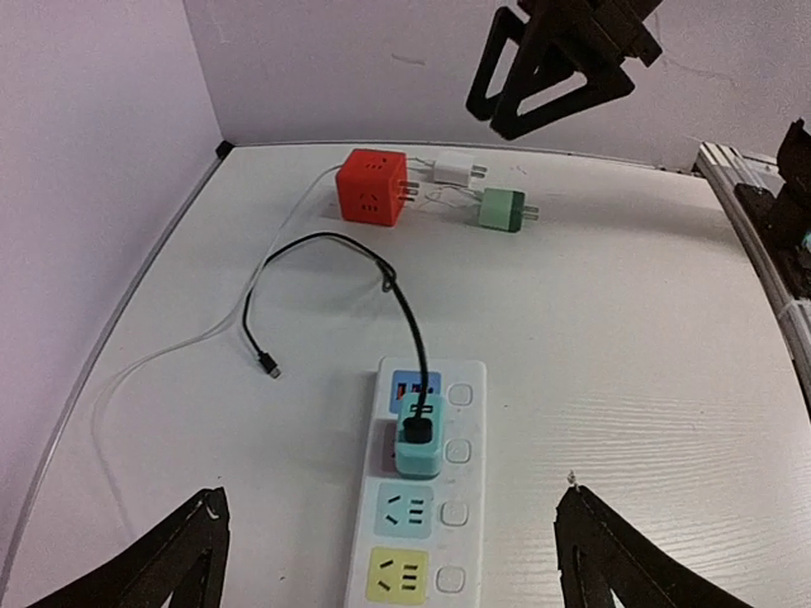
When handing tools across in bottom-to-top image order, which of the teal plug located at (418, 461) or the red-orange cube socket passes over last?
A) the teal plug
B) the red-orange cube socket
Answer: B)
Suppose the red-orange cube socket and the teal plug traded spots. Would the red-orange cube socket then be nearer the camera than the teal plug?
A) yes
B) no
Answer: A)
